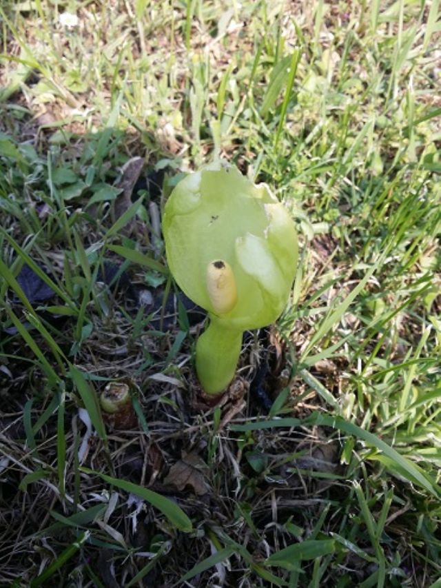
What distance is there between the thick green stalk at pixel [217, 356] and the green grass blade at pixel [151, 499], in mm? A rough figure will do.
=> ~90 mm
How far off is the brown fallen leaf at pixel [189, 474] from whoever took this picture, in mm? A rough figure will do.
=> ~555 mm
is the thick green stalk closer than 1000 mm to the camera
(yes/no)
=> Yes
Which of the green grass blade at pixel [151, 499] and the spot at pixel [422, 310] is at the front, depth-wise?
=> The green grass blade at pixel [151, 499]
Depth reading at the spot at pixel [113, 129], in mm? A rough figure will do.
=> ~707 mm
